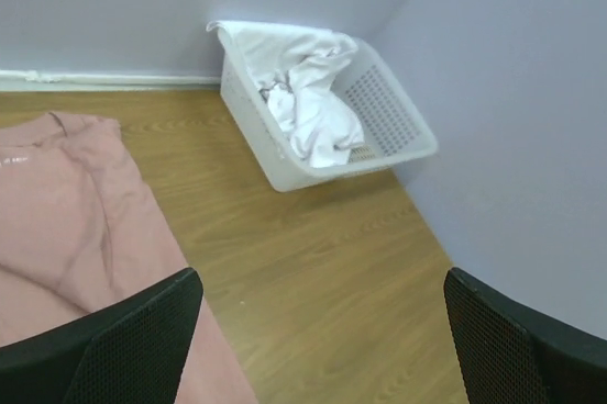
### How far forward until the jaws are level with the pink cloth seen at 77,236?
189 mm

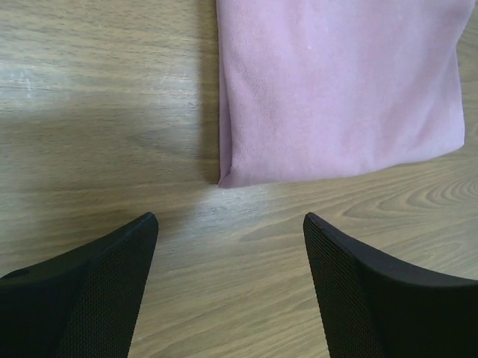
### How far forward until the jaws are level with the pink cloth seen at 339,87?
84 mm

